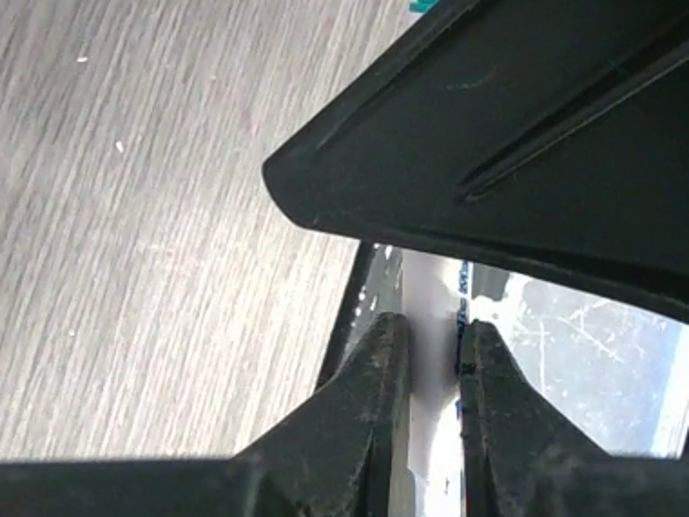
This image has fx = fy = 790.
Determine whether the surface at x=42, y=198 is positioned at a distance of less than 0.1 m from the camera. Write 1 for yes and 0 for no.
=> 0
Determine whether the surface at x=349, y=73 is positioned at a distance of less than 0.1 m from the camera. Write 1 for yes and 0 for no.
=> 0
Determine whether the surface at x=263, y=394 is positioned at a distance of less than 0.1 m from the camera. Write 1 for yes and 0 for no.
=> 0
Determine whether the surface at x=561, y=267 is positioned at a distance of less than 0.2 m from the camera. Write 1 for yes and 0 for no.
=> 1
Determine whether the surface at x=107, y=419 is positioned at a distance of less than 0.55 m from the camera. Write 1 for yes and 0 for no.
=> 1
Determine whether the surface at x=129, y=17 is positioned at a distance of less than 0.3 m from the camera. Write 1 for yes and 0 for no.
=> 1
